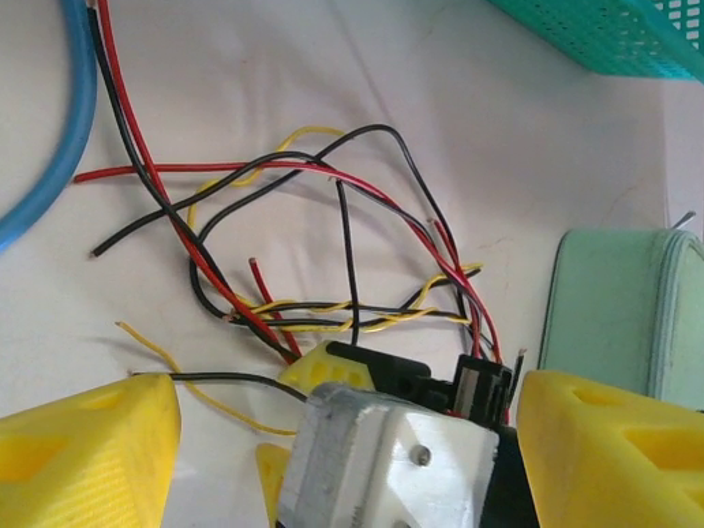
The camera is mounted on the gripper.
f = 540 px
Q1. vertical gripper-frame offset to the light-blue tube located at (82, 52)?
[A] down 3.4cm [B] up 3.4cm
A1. [B]

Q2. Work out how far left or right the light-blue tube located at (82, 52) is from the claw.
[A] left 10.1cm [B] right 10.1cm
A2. [A]

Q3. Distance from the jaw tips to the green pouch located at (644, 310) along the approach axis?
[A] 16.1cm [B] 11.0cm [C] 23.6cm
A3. [C]

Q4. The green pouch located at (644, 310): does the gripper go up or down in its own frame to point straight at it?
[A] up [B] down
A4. [B]

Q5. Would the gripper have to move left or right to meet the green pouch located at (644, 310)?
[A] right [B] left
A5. [A]

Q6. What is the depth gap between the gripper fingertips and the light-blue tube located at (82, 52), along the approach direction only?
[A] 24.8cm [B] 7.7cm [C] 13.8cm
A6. [C]

